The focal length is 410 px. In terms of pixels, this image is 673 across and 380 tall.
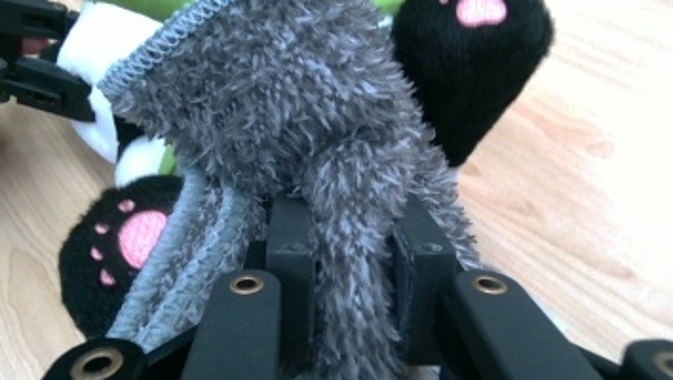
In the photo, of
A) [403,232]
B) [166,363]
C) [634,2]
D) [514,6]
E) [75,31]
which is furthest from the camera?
[634,2]

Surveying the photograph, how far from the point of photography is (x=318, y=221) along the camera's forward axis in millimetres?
88

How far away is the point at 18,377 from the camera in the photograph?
0.612 feet

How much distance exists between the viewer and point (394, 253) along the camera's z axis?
8.5 centimetres

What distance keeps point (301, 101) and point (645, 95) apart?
0.25m

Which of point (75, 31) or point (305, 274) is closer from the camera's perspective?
point (305, 274)

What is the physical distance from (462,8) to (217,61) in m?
0.08

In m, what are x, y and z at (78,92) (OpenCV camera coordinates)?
(-0.130, -0.050, 0.200)

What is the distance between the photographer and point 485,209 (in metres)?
0.22

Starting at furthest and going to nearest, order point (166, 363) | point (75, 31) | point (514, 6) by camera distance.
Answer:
point (75, 31), point (514, 6), point (166, 363)

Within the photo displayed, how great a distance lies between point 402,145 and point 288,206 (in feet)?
0.10

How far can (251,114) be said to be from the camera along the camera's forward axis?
9.5cm

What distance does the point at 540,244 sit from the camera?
0.21m

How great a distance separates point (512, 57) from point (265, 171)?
0.08 m

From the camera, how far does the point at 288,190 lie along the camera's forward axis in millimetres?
101

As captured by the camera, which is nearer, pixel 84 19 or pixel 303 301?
pixel 303 301

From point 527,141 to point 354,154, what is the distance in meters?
0.18

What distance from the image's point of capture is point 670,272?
19.8 centimetres

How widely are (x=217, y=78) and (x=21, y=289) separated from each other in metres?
0.20

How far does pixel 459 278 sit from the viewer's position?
7.5 centimetres

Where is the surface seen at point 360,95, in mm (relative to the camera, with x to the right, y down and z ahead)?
(5, -21, 95)

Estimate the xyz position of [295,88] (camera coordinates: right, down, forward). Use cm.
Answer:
(-0.9, -2.3, 9.3)

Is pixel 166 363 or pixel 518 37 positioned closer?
pixel 166 363
